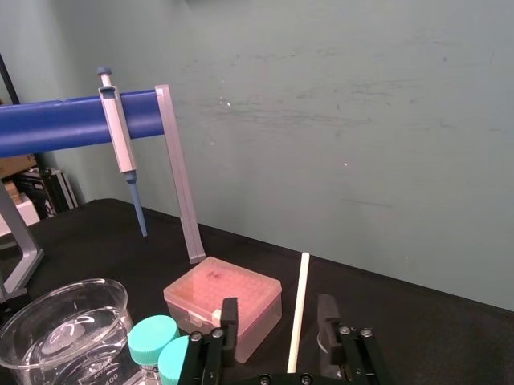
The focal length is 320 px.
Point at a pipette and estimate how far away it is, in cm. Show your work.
Location: (109, 95)
Opposite edges: (102, 67), (144, 235)
Apparent size = √((144 − 102)² + (235 − 67)²) = 173 px
Real size ≈ 24.5 cm
Distance from the camera = focal length × real size ÷ apparent size = 320 × 24.5 ÷ 173 = 45.3 cm
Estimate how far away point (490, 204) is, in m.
0.58
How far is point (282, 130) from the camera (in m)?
0.78
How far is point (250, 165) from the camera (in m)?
0.88
